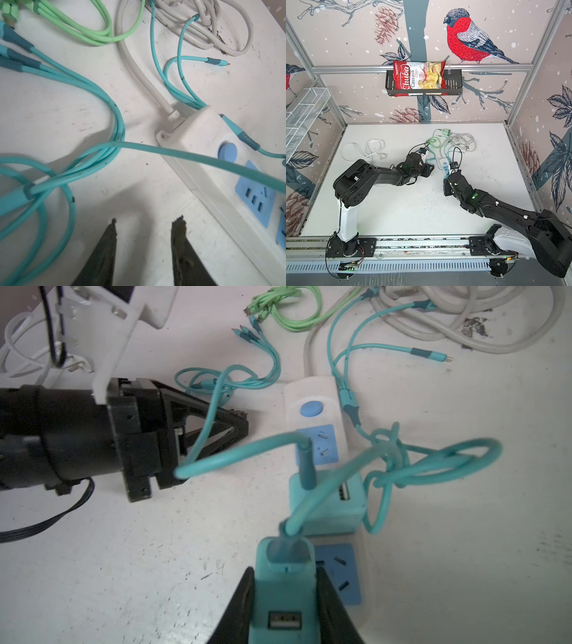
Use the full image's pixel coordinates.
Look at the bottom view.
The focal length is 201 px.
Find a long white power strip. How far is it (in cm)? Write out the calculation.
Location: (309, 390)
Opposite edges: (286, 428), (341, 417)
Span in the image = sqrt((341 - 286)^2 + (428 - 417)^2) = 56 px
Actual span ≈ 4.9 cm
Depth = focal length * actual span / span in the image = 201 * 4.9 / 56 = 17.6 cm
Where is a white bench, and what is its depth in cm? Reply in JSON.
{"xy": [124, 565], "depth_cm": 19.4}
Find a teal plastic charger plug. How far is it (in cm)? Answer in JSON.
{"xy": [285, 598], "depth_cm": 6.9}
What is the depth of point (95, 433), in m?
0.126
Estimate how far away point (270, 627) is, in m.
0.066
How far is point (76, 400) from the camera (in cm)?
12.5
